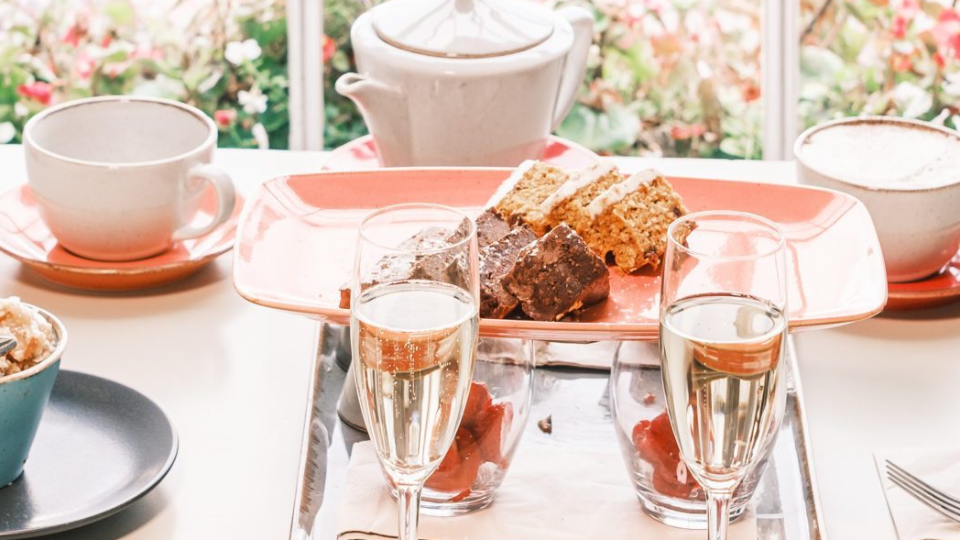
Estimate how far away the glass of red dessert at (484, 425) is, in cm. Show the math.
Edge pixels: (518, 338), (453, 515)
True size ≈ 11.7 cm
Size in pixels = √((518 - 453)² + (515 - 338)²) = 189 px
Focal length ≈ 2180 px
Distance = focal length × true size / size in pixels = 2180 × 11.7 / 189 = 135.0 cm
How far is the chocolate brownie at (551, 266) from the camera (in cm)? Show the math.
Edge pixels: (525, 313), (591, 248)
True size ≈ 6.0 cm
Size in pixels = √((591 - 525)² + (313 - 248)²) = 93 px
Distance = focal length × true size / size in pixels = 2180 × 6.0 / 93 = 140.6 cm
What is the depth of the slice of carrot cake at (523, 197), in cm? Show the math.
Edge pixels: (541, 160), (513, 224)
True size ≈ 4.9 cm
Size in pixels = √((541 - 513)² + (224 - 160)²) = 70 px
Distance = focal length × true size / size in pixels = 2180 × 4.9 / 70 = 152.6 cm
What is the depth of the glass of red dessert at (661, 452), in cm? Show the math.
Edge pixels: (655, 341), (655, 519)
True size ≈ 11.1 cm
Size in pixels = 519 - 341 = 178 px
Distance = focal length × true size / size in pixels = 2180 × 11.1 / 178 = 135.9 cm
